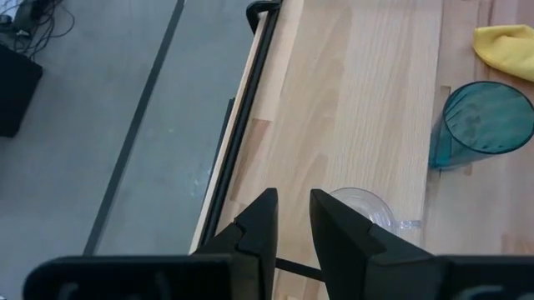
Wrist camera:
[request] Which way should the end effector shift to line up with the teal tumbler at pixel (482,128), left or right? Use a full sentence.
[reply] In this image, the teal tumbler at pixel (482,128) sits on the gripper's right.
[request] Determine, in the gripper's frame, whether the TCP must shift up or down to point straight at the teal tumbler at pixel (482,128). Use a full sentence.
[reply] In the end effector's frame, pointing straight at the teal tumbler at pixel (482,128) requires the gripper to move down.
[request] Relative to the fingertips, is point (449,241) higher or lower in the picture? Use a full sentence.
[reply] In the picture, point (449,241) appears lower than the fingertips.
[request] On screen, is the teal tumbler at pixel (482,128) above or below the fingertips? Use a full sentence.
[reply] The teal tumbler at pixel (482,128) appears above the fingertips in the photo.
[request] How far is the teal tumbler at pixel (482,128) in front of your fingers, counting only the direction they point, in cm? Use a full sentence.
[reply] The fingertips would come level with the teal tumbler at pixel (482,128) after a forward move of 29.0 centimeters.
